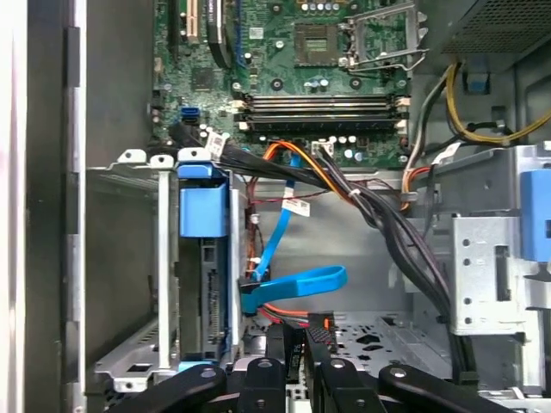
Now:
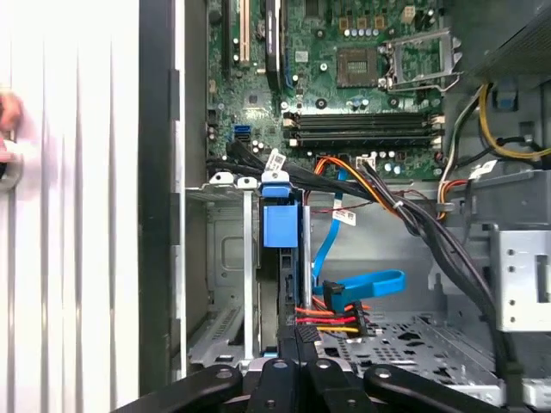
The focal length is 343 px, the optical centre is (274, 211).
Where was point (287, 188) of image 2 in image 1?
[208, 168]
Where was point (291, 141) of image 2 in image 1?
[241, 124]
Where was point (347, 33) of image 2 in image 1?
[305, 7]
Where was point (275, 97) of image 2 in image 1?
[227, 77]
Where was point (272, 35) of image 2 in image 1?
[213, 2]
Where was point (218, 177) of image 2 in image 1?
[128, 155]
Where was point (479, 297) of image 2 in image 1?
[437, 295]
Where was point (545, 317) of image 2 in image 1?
[505, 318]
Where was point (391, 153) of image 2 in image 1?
[351, 138]
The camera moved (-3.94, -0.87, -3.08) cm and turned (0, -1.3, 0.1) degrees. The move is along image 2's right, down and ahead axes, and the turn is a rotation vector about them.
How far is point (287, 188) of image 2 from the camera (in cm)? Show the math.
Match in image 1: (208, 168)
Lens distortion: small
With the camera's turn undone = (208, 168) rotated by (0, 1.3, -0.1) degrees = (216, 168)
Disparity in x = 216 - 287 = -71 px
Pixels from centre = 216 - 274 = -58 px
Depth = (focal length * move right - pixels from centre * move ahead) / disparity = (343 * (-3.94) - (-58) * (-3.08)) / (-71) = (-1351.42 - 178.64) / (-71) = -1530.06 / (-71) = 21.6 cm
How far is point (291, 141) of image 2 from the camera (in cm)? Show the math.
Match in image 1: (241, 124)
Lens distortion: small
With the camera's turn undone = (241, 124) rotated by (0, 1.3, -0.1) degrees = (249, 124)
Disparity in x = 249 - 291 = -42 px
Pixels from centre = 249 - 274 = -25 px
Depth = (focal length * move right - pixels from centre * move ahead) / disparity = (343 * (-3.94) - (-25) * (-3.08)) / (-42) = (-1351.42 - 77) / (-42) = -1428.42 / (-42) = 34.0 cm
